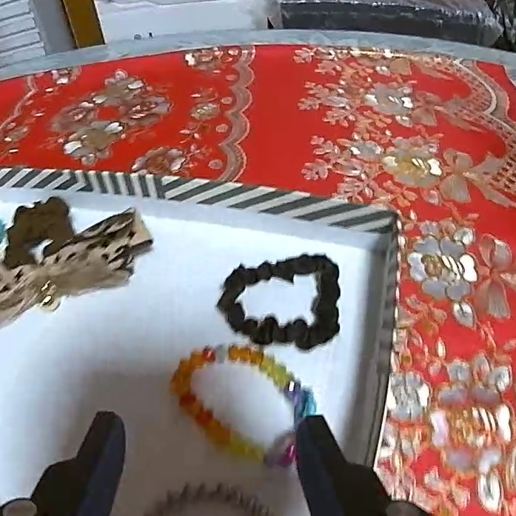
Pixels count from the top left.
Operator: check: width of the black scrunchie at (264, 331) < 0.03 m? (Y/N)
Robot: N
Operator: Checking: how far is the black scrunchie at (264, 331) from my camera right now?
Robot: approx. 0.238 m
